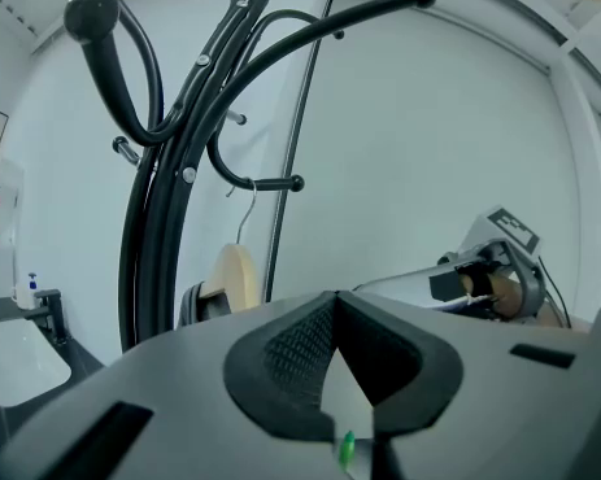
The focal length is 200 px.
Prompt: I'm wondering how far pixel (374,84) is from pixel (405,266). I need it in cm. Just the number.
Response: 63.7

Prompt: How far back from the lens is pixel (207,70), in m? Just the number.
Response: 0.125

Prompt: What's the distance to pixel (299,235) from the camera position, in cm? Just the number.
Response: 57.1

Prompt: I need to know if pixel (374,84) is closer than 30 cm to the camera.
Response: no

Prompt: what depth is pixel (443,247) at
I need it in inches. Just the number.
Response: 20.4

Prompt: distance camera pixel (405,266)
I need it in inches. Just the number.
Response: 21.1

